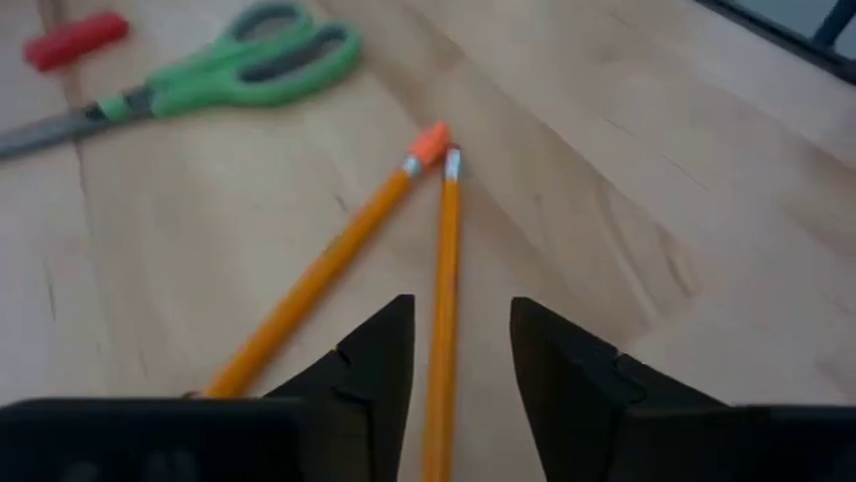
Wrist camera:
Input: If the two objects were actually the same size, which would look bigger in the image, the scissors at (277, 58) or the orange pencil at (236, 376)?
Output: The orange pencil.
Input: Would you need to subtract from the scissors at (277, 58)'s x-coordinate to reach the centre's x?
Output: No.
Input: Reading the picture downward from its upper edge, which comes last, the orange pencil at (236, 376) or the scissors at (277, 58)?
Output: The orange pencil.
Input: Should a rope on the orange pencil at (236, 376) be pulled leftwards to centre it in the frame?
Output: No.
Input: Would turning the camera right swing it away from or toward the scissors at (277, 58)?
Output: Away from.
